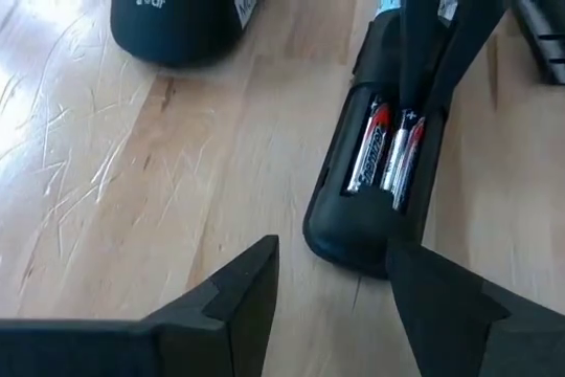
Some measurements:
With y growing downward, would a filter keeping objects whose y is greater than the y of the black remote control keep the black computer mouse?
no
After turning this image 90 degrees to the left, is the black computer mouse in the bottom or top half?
bottom
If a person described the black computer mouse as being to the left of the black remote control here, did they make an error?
no
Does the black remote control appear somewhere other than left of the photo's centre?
yes
